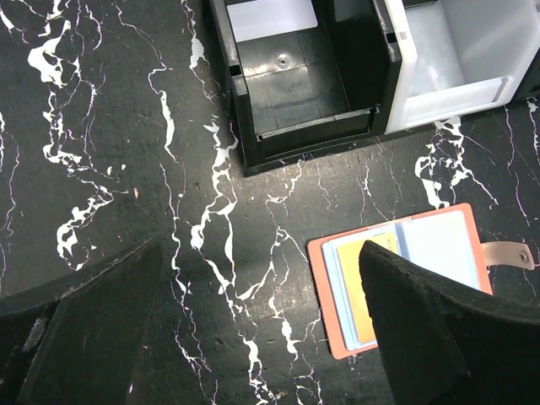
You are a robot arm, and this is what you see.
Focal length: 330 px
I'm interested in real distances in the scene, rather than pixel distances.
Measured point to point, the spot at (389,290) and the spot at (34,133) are 295 millimeters apart.
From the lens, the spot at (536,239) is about 316 millimeters away.
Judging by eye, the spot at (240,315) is 281 millimeters from the camera.
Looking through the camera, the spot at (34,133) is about 271 millimeters away.
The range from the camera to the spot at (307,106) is 297 millimeters.
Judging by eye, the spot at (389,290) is 112 millimeters from the camera.
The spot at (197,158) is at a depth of 285 millimeters.
